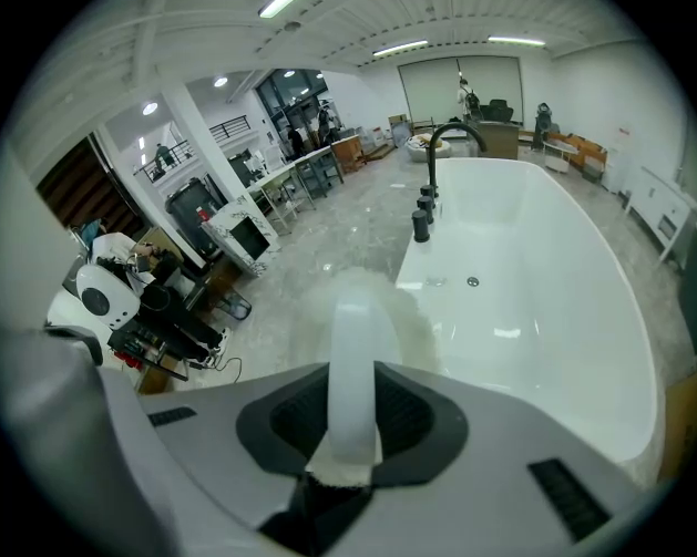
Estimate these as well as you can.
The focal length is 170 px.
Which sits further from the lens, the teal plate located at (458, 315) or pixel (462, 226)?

can't see any teal plate

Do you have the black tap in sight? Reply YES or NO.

YES

